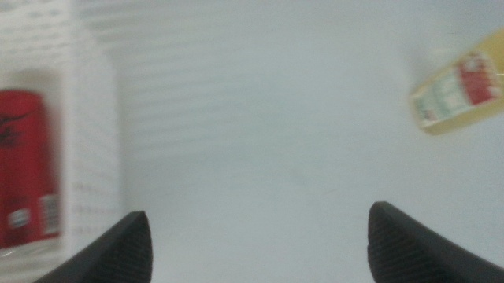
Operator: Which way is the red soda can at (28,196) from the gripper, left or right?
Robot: Should be left.
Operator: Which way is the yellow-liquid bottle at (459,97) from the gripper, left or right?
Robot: Should be right.
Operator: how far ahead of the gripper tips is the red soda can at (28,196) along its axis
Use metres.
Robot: 0.187 m more.
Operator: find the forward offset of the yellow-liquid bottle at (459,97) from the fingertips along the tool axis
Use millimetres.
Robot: Approximately 222 mm.
